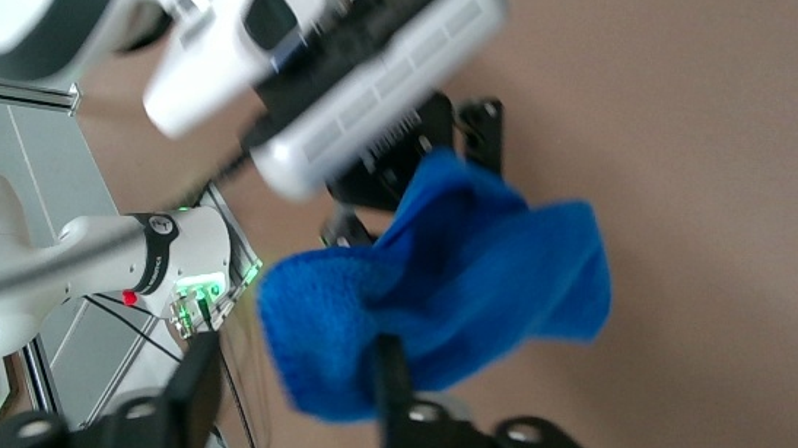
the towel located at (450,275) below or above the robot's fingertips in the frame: above
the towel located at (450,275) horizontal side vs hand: right
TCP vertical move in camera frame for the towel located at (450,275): up
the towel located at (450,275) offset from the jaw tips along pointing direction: 3.0 cm
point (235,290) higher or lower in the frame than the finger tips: higher
